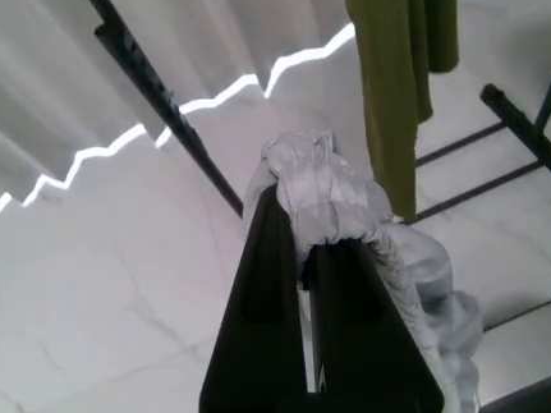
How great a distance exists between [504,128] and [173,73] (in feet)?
3.238

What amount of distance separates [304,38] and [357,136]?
16.26 inches

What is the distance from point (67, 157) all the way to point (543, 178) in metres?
1.447

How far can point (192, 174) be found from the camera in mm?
1328

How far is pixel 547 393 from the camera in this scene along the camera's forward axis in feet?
2.010

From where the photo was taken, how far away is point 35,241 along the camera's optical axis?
1357 millimetres

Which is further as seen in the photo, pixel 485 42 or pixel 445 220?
pixel 485 42

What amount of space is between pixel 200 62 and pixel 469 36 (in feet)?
2.762

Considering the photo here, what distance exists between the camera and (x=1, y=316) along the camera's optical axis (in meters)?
1.245

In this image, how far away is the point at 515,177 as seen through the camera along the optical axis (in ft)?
3.404

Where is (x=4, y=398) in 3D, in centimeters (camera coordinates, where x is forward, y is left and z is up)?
(110.7, 74.7, -52.9)

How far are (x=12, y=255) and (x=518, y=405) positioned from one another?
4.744 feet

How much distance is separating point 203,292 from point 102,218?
1.548 feet

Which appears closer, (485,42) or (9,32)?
(9,32)

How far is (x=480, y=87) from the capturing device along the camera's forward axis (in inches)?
47.15

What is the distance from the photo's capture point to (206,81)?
140.1 cm

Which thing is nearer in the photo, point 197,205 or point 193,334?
point 193,334

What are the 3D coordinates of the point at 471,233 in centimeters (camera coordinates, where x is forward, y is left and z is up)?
(100.4, -46.2, -6.4)

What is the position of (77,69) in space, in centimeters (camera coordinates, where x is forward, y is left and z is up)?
(119.4, 58.4, 40.3)

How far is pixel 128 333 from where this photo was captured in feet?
3.654

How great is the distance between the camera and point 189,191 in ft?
4.256
